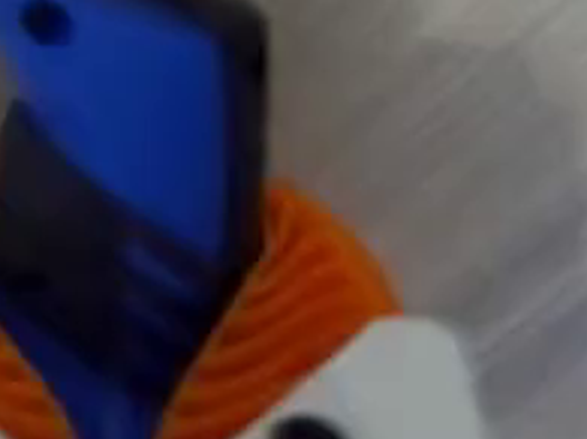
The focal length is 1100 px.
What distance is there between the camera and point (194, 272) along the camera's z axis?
0.162m

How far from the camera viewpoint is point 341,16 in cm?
18.9

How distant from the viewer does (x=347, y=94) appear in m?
0.195

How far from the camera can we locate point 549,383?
8.99 inches

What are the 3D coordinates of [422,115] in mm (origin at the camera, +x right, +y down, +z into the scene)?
(22, -18, 200)

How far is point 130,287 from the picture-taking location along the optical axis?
0.163 m

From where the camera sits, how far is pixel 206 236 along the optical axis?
16.2 cm

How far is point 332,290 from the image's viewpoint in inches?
5.95

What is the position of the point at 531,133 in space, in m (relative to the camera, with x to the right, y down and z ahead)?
(0.041, -0.015, 0.205)

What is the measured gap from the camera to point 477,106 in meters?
0.201

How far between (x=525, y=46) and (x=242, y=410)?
0.310 ft
